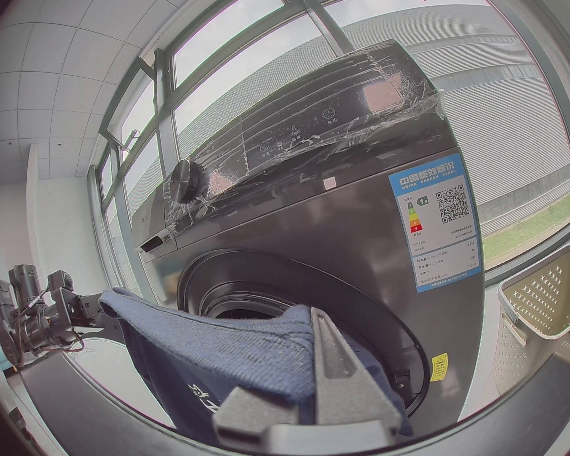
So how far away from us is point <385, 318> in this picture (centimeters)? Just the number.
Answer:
15.5
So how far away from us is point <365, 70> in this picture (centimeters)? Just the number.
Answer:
10.9
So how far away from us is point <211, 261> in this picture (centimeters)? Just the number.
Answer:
24.7
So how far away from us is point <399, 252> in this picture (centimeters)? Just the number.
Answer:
13.3
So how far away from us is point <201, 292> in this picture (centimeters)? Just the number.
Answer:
28.7
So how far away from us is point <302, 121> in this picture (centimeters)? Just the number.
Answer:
14.1
